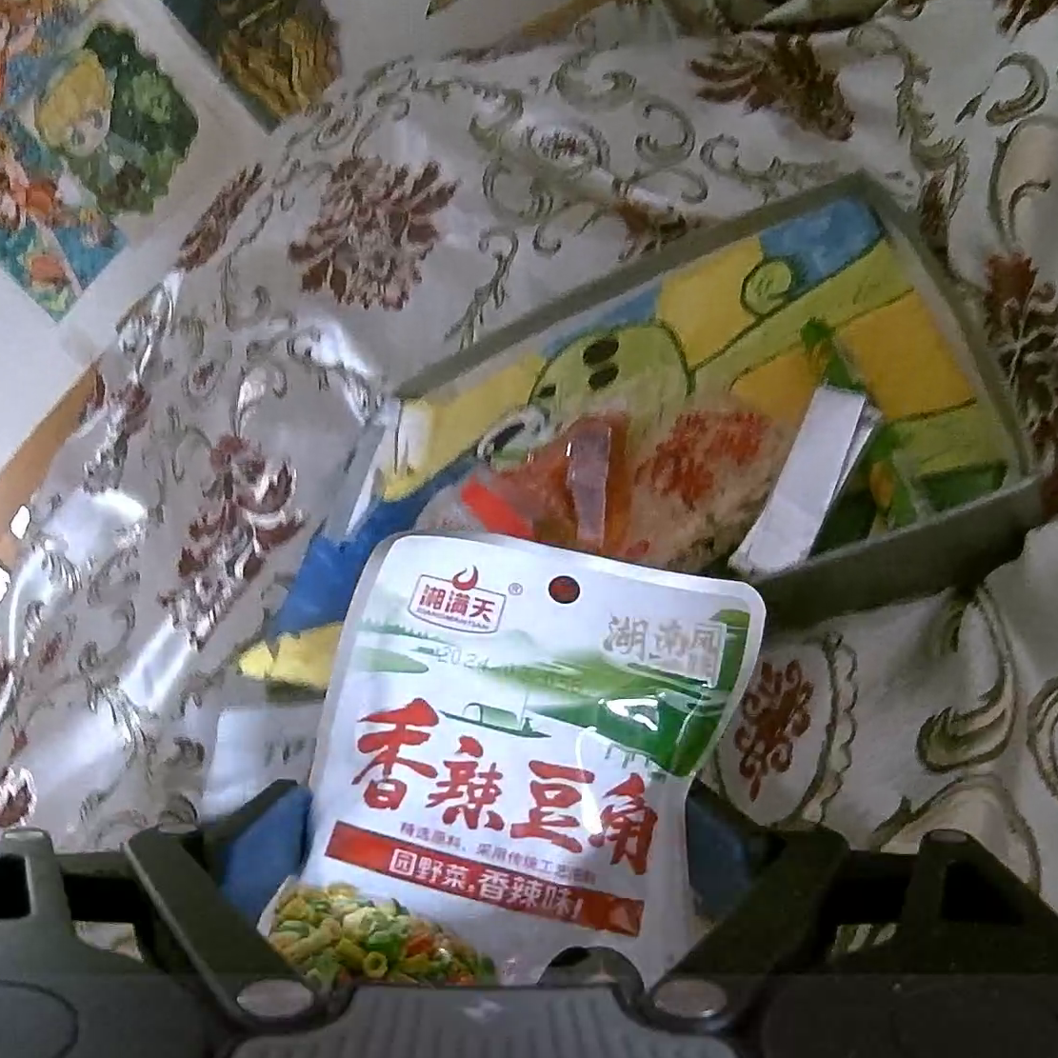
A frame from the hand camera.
Prompt: Before I pick it up, is the white bean-snack pouch at 524,743 wider than 1.3 in? Yes or no?
Response: Yes.

